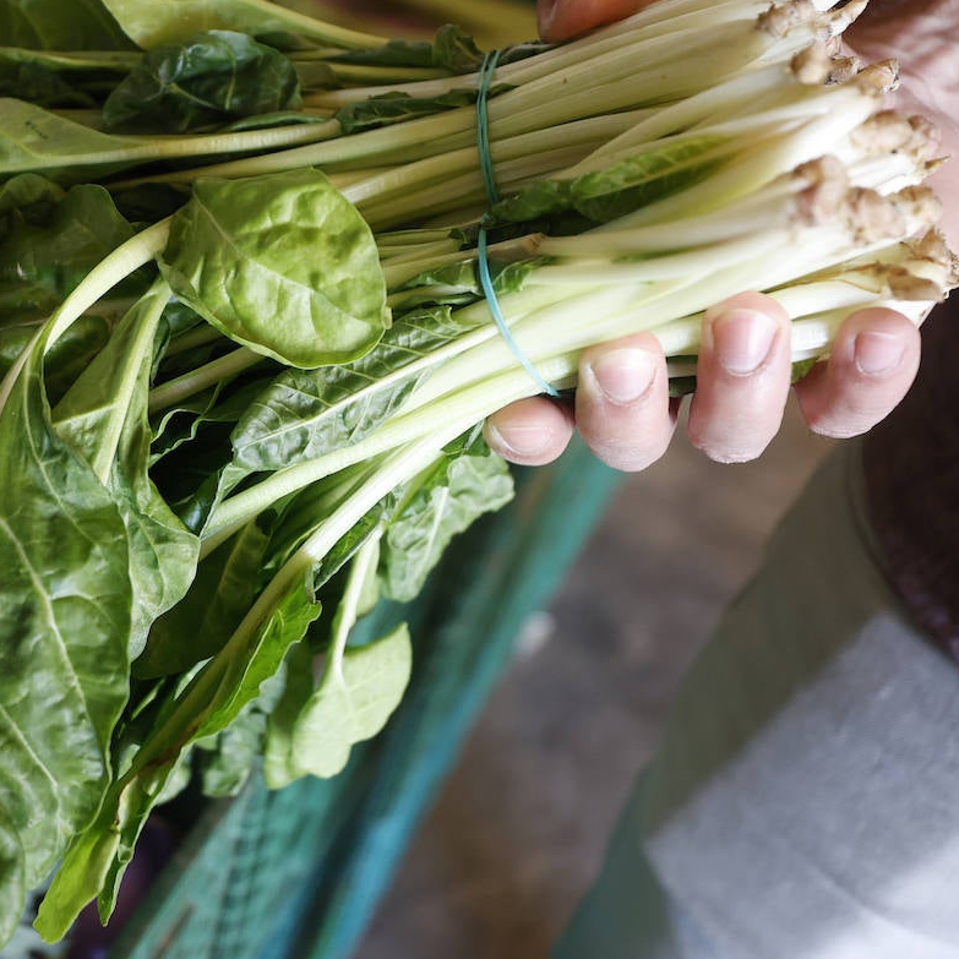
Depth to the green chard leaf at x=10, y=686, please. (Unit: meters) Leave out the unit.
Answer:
0.291
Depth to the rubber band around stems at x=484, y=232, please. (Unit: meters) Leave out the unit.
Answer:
0.339
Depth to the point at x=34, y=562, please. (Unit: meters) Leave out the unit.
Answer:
0.295
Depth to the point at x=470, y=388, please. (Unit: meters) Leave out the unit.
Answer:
0.351
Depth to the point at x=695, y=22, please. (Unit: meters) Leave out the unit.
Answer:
0.341
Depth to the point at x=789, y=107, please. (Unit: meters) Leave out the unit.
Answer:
0.313
